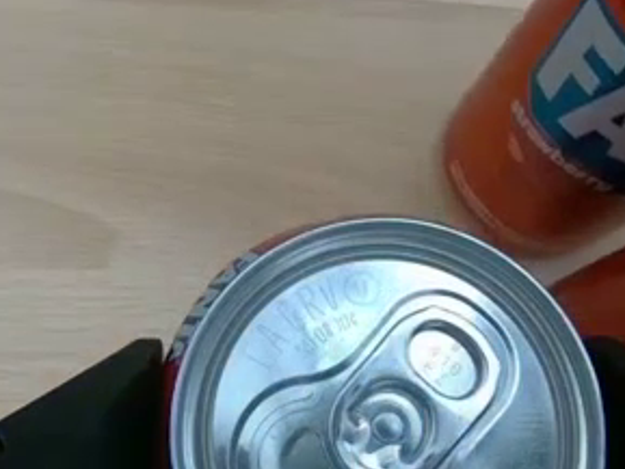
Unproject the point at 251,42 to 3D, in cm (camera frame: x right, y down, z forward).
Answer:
(-2.1, -6.8, 24.9)

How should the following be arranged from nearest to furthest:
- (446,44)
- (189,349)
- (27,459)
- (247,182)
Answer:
(27,459), (189,349), (247,182), (446,44)

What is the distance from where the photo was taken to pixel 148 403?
0.092 meters

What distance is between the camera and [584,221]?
0.197 meters

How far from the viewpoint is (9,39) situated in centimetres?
23.4

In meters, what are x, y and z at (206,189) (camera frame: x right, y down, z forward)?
(-0.034, -0.015, 0.229)

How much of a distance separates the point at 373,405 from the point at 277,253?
0.075 ft

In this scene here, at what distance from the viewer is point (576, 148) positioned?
0.167 metres

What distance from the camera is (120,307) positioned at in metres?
0.213

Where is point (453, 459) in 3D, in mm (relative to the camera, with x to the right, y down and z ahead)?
(18, 28, 87)

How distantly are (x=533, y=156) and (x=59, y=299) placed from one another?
0.468ft

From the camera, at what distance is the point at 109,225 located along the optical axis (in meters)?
0.220

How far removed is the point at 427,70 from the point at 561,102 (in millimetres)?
98

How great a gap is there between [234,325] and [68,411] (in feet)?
0.073

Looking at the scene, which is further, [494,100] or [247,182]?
[247,182]

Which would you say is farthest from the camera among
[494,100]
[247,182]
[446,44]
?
[446,44]

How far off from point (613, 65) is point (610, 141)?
0.77 inches

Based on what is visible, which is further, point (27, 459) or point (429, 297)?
point (429, 297)

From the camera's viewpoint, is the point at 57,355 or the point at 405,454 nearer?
the point at 405,454

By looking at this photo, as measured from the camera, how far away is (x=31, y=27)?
9.32 inches

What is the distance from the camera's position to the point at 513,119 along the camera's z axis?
0.611 ft

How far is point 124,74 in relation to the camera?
0.237 meters

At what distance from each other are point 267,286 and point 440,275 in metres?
0.023
